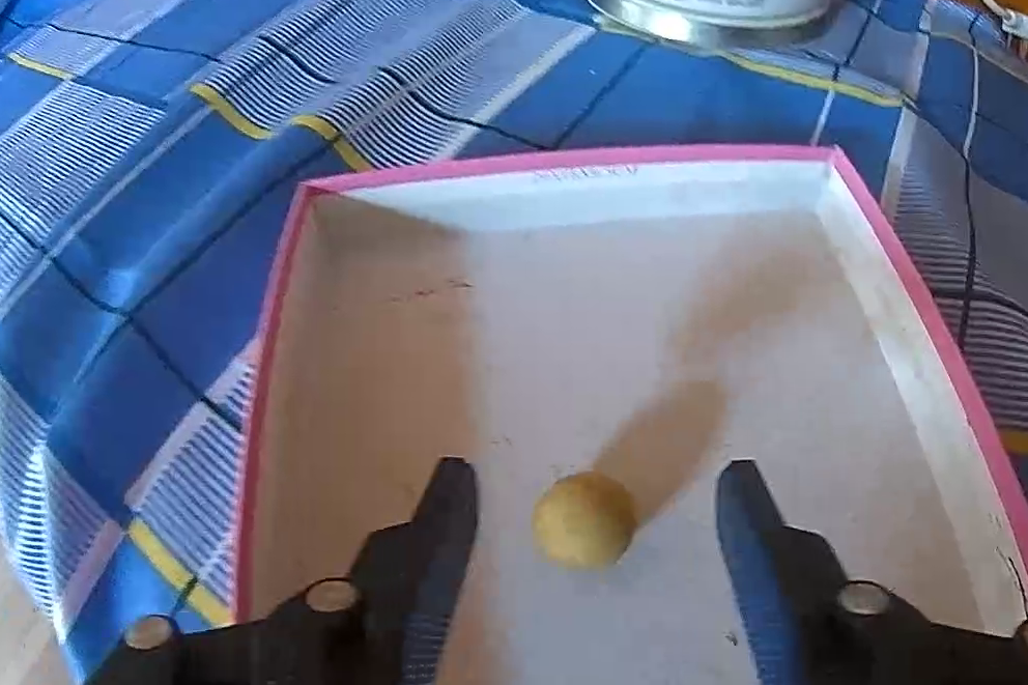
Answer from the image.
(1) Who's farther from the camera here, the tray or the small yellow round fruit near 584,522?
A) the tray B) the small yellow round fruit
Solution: A)
